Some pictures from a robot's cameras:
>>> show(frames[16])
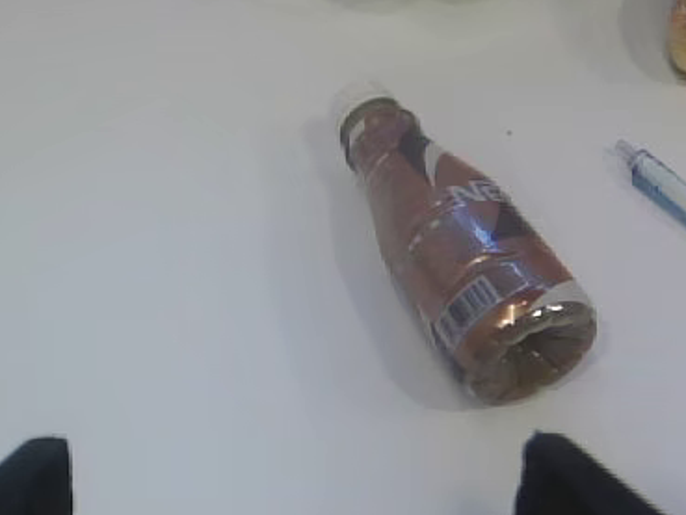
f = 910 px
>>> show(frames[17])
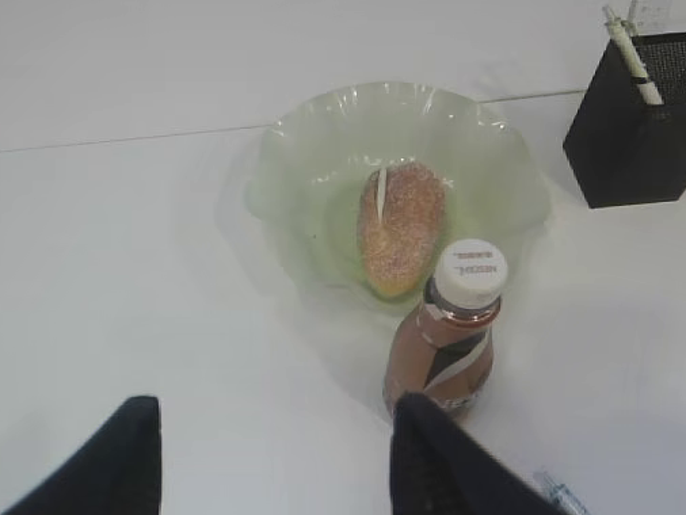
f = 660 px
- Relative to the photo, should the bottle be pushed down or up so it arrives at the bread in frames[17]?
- Up.
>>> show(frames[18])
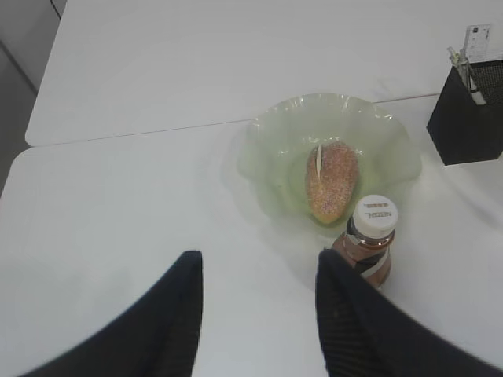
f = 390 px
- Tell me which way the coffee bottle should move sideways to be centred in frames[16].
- Left.
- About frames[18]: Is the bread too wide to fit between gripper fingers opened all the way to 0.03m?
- Yes.
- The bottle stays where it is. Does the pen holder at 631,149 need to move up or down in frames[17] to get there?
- Down.
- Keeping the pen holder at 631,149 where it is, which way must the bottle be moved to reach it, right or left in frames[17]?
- Right.
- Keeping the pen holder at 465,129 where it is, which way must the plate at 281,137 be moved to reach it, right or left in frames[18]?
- Right.
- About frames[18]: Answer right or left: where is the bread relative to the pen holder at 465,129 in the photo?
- Left.
